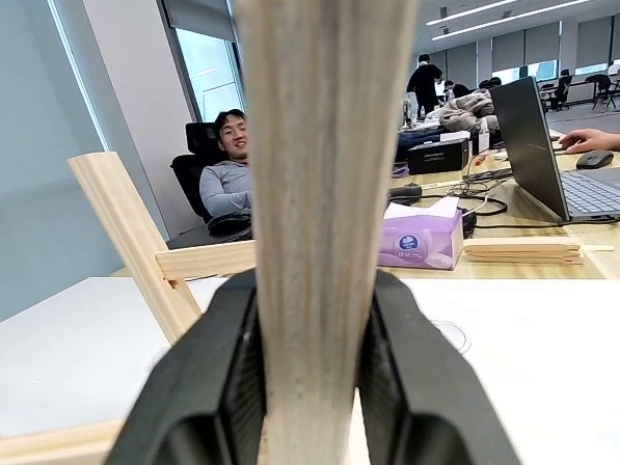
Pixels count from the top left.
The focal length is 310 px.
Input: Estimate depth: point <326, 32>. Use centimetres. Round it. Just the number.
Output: 5
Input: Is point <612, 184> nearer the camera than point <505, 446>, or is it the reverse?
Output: point <505, 446>
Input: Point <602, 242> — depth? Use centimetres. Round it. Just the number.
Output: 39
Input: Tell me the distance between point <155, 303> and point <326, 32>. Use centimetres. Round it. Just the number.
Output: 18
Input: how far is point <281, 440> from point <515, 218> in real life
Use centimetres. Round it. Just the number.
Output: 57
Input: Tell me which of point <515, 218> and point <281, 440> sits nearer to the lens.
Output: point <281, 440>
